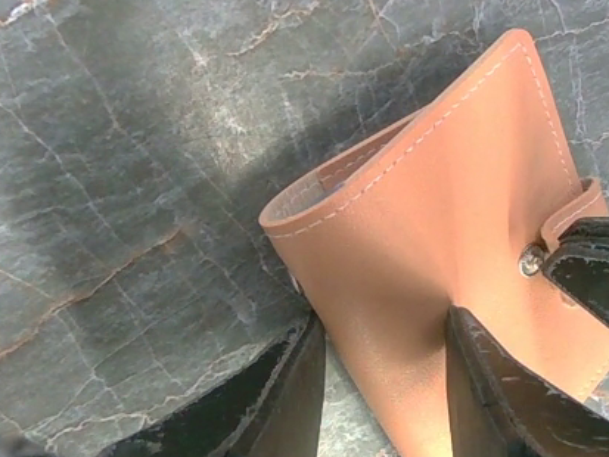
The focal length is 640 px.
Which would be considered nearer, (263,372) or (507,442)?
(507,442)

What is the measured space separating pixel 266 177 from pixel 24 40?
50mm

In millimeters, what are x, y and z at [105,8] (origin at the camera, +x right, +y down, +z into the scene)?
(-35, -39, 121)

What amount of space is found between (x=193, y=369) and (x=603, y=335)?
11.7 centimetres

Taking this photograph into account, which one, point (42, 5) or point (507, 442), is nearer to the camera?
point (507, 442)

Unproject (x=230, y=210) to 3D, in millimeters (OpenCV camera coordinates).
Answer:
(-15, -4, 138)

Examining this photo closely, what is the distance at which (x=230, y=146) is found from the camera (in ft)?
0.442

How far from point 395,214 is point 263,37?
0.146 ft

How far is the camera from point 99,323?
13.4cm

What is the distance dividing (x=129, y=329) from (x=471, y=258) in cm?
7.5

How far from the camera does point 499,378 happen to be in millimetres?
95

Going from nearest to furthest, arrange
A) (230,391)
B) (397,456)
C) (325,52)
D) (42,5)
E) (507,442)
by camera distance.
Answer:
(507,442) < (230,391) < (42,5) < (325,52) < (397,456)

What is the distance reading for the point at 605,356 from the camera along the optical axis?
18.1cm

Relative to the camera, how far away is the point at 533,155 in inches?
5.67

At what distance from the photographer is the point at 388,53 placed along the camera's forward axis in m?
0.142

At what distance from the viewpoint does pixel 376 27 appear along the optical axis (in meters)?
0.140

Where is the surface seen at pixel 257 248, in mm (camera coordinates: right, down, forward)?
(-10, 4, 143)

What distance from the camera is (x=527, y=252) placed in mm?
150

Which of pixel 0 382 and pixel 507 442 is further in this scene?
pixel 0 382

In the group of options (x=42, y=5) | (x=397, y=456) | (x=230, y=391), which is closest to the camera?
(x=230, y=391)

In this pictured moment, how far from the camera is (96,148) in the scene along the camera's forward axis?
12.6 centimetres

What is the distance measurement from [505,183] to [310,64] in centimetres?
5.1

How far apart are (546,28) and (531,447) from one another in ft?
0.397
